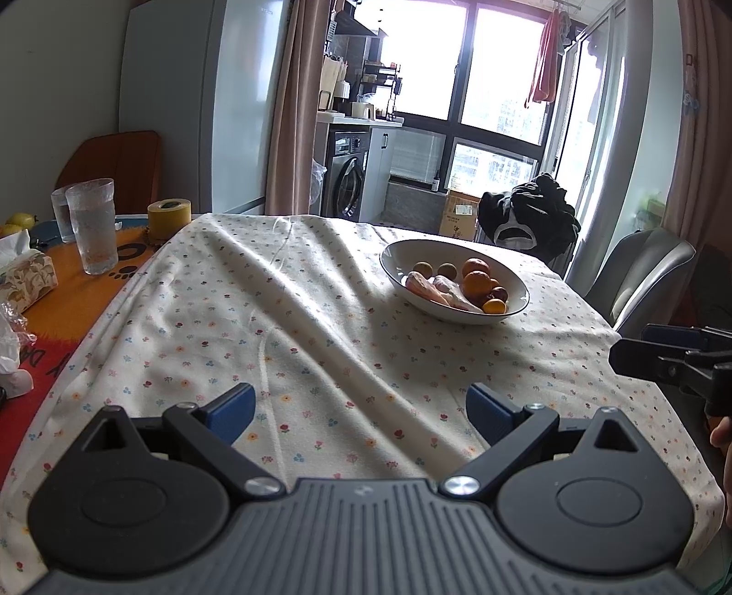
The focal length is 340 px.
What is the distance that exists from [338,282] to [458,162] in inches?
108.26

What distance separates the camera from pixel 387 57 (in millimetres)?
2437

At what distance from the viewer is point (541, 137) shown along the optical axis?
227.6cm

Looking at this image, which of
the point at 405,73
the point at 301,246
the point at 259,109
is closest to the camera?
the point at 301,246

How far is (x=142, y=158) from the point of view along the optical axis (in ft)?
2.865

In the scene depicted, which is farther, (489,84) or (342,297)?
(489,84)

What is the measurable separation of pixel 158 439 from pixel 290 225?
0.562 m

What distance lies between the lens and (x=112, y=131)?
934mm

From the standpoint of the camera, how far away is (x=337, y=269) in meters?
0.477

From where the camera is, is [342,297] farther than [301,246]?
No

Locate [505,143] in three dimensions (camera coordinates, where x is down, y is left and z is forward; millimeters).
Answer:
(-1363, -1209, 2448)

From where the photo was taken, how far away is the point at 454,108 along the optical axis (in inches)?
97.26

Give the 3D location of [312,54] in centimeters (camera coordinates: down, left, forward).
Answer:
(-100.9, 19.9, 109.0)

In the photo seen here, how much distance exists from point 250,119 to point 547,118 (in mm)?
2351

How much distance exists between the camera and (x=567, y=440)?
7.7 centimetres

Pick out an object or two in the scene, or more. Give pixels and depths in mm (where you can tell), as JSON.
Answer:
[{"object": "yellow tape roll", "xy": [168, 219], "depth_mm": 491}, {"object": "white bowl", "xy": [513, 279], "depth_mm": 460}, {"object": "grey chair", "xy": [641, 279]}]

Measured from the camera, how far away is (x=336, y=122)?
158.1cm

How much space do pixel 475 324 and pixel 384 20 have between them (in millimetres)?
2693
